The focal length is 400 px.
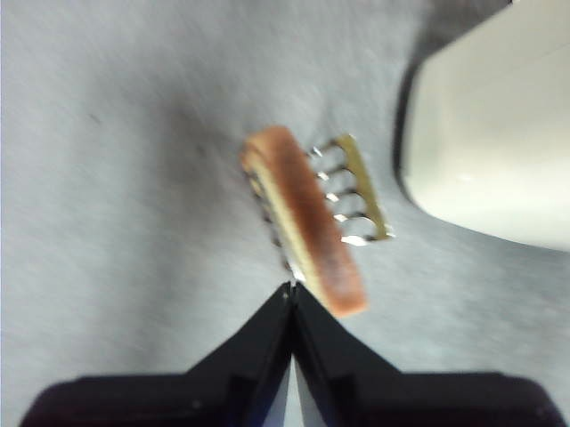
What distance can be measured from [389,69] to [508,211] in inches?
6.42

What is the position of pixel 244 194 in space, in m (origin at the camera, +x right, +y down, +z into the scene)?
(-0.036, -0.015, 0.310)

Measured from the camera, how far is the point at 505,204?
0.922 feet

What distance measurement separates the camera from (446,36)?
39.4 cm

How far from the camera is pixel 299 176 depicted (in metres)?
0.20

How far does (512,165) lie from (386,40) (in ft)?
0.62

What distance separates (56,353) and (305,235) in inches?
7.19

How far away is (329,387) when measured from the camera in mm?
72

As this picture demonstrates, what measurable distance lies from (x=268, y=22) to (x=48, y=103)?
175 mm

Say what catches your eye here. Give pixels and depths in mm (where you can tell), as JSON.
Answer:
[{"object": "rack", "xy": [357, 192]}, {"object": "bread", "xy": [307, 223], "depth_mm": 204}]

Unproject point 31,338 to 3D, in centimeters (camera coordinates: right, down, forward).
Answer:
(-16.2, 7.8, 25.3)

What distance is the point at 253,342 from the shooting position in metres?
0.09

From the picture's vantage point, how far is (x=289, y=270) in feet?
1.04

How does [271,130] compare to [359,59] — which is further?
[359,59]

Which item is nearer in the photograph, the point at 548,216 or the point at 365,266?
the point at 548,216

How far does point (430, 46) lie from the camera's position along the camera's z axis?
15.22 inches

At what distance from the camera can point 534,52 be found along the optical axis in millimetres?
225

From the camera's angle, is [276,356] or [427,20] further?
[427,20]
